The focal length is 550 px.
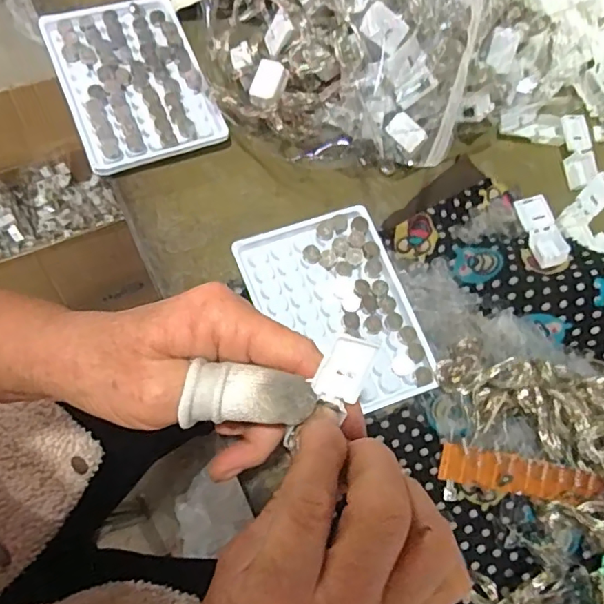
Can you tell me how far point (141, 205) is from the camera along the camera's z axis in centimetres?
36.2

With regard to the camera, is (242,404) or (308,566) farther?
(242,404)

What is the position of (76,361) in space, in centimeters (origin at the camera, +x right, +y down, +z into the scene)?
(-9.3, 2.5, 22.0)

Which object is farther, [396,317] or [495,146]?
[495,146]

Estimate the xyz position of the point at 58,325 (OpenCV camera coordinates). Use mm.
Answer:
(-105, 10, 231)

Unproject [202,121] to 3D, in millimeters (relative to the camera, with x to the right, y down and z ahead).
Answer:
(-69, -122, 381)

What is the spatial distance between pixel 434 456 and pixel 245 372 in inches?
6.48

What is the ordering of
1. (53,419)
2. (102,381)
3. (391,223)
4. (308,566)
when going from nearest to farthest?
1. (308,566)
2. (102,381)
3. (391,223)
4. (53,419)

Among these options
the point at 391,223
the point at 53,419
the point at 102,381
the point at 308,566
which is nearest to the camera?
the point at 308,566

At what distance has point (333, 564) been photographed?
0.18 m

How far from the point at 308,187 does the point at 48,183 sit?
0.72 metres

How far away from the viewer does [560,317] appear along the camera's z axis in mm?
357

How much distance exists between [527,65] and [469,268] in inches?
6.99

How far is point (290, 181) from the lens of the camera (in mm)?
392

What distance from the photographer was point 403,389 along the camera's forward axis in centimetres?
33.9

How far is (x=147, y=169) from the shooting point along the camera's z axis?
1.224 feet

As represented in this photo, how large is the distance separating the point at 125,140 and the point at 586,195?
0.33 meters

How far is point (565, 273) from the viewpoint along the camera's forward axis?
14.48 inches

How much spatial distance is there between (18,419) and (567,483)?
396 millimetres

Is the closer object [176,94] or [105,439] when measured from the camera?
[176,94]

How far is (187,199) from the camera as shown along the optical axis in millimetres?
372

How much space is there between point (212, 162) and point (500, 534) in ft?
0.99

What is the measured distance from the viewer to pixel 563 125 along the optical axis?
17.17 inches
